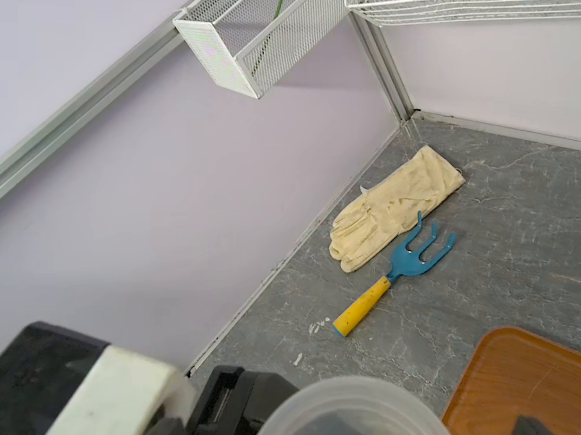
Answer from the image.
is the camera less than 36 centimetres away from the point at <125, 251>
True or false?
false
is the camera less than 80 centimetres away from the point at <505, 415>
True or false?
true
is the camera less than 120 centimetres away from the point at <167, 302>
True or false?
true
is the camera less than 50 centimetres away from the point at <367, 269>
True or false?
false
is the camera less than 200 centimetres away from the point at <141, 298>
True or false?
true
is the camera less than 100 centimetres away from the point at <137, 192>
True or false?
true
